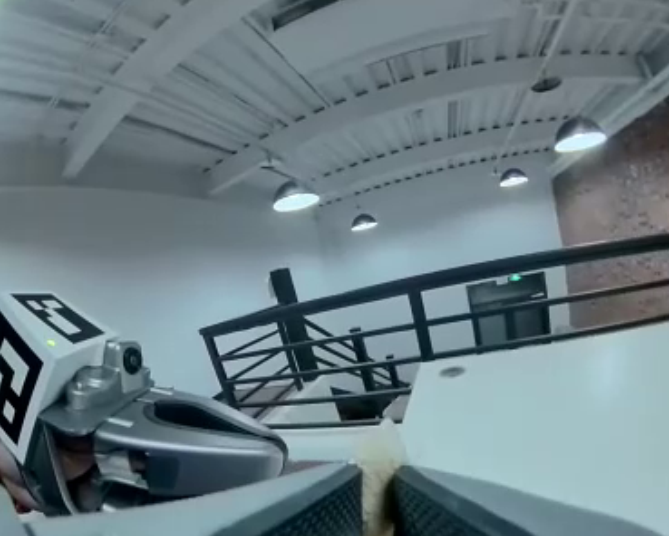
Question: Does the gap between the lens and pixel <263, 134> exceed 1 m?
Answer: Yes

Question: Does the gap between the lens and pixel <280, 162> exceed 8 m?
Answer: No

Question: Does the gap between the lens and pixel <597, 498> exceed 0.08 m?
Answer: Yes

Question: Does the gap between the lens and pixel <436, 151> exceed 9.3 m?
Answer: No

Question: Does the gap between the lens and pixel <213, 457> exceed 0.055 m?
Answer: Yes

Question: Does the gap between the lens and pixel <345, 84> exceed 1.8 m?
Answer: Yes

